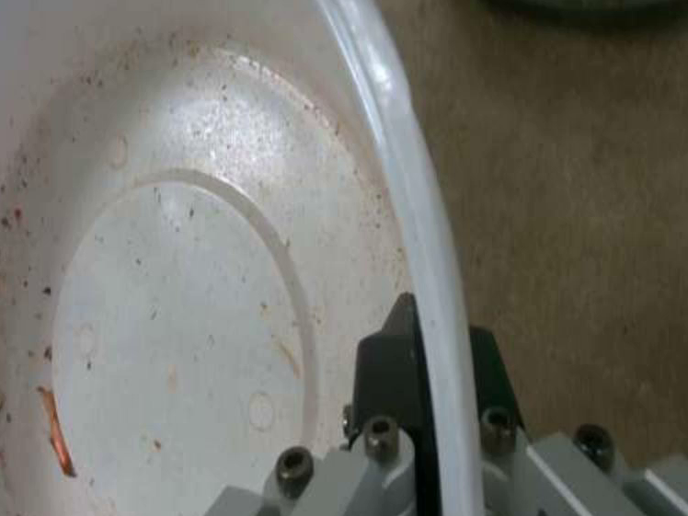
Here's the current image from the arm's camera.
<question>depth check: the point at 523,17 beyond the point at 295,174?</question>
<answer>yes</answer>
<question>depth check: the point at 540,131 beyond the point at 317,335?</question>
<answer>yes</answer>
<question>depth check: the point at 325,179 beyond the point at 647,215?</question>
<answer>no</answer>
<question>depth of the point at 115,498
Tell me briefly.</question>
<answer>190 mm, roughly.</answer>
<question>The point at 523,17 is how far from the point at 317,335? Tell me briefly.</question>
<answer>About 573 mm, straight-line.</answer>
